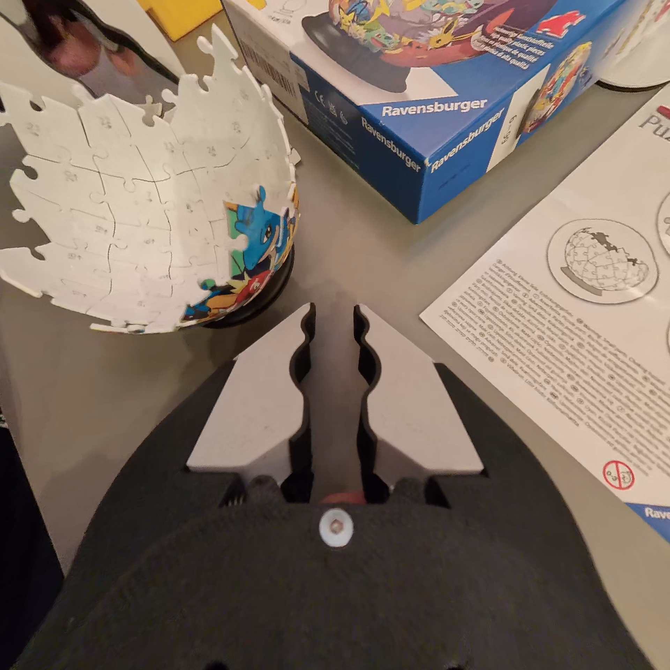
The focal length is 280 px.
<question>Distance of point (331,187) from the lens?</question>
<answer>18.7 centimetres</answer>
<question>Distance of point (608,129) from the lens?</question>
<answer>16.6 centimetres</answer>
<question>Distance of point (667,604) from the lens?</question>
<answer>11.2 centimetres</answer>
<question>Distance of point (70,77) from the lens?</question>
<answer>15.3 centimetres</answer>
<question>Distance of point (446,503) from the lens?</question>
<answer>5.8 centimetres</answer>
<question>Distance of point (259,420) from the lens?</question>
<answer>7.4 centimetres</answer>
